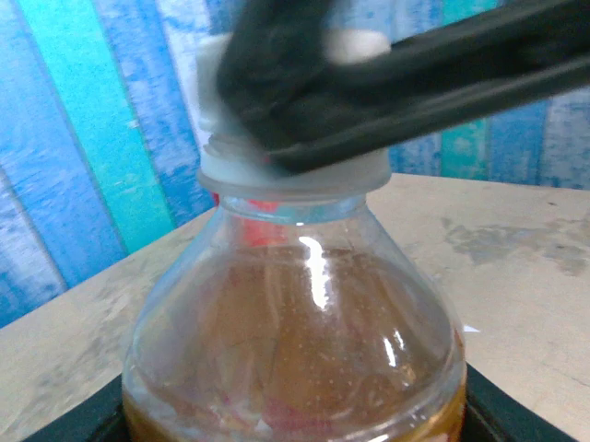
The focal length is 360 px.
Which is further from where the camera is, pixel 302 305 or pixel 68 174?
pixel 68 174

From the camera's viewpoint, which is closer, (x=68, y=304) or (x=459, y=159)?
(x=68, y=304)

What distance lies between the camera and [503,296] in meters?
0.350

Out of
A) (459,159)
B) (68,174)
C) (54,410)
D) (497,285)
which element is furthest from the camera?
(459,159)

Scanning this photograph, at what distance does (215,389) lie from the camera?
58 millimetres

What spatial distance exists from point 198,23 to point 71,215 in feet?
1.237

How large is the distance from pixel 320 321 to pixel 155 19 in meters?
0.630

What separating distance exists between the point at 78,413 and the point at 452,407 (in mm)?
61

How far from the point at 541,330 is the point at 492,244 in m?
0.141

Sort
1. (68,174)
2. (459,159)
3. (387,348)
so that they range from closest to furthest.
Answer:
(387,348)
(68,174)
(459,159)

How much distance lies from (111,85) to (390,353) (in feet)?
1.896

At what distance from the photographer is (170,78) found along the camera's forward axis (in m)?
0.585

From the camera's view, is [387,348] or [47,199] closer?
[387,348]

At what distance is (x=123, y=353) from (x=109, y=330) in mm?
53

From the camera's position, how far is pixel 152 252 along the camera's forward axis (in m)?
0.546

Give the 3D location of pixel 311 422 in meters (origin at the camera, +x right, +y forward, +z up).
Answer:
(0.002, 0.056, -0.031)

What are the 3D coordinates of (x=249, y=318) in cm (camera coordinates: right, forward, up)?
(-0.8, 6.2, -1.7)

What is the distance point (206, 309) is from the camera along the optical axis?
65 millimetres

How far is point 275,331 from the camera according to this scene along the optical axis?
6.0 cm

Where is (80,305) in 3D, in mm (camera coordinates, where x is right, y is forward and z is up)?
(-272, 450, -106)

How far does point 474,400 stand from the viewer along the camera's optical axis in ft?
0.199

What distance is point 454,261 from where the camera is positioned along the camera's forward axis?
0.413m

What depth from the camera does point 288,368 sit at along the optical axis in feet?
0.190
